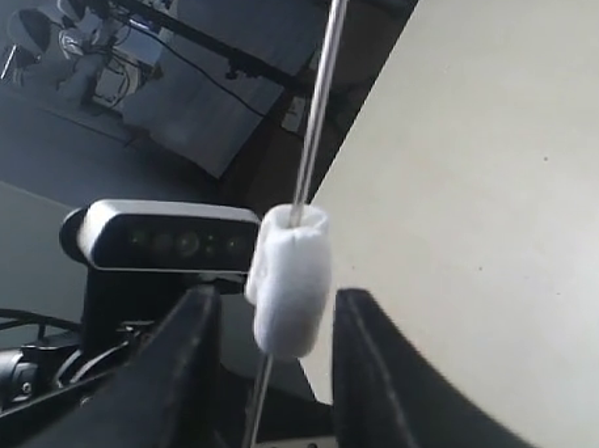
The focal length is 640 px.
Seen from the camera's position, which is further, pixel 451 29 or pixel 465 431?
pixel 451 29

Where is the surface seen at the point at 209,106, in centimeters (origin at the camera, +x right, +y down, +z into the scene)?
(-27.8, -36.0, 195.0)

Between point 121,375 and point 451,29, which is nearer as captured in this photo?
point 121,375

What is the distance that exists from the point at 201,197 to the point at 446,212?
1.49 m

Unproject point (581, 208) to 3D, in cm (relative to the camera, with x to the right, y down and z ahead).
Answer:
(20.7, -1.2, 48.6)

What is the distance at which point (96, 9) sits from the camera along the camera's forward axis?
303.8 cm

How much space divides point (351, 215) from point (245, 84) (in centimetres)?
115.3

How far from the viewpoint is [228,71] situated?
6.230 ft

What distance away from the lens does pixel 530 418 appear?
18.14 inches

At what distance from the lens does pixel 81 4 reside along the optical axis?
303.0 centimetres

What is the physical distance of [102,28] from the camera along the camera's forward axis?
3019mm

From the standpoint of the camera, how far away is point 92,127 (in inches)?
93.72

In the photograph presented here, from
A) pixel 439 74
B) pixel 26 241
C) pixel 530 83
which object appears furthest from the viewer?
pixel 26 241

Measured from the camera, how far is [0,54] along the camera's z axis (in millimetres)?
2843

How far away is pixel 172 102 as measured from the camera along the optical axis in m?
2.01

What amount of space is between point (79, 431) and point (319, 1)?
6.560 ft

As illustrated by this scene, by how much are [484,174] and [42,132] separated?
5.788 feet

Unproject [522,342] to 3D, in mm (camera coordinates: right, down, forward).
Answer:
(163, 86, 491)

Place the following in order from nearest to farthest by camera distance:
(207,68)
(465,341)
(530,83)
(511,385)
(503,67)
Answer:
1. (511,385)
2. (465,341)
3. (530,83)
4. (503,67)
5. (207,68)

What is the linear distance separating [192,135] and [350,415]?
1940 mm

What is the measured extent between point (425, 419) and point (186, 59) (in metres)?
1.97

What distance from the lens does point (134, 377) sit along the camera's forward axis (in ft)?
0.28

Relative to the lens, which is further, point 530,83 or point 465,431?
point 530,83
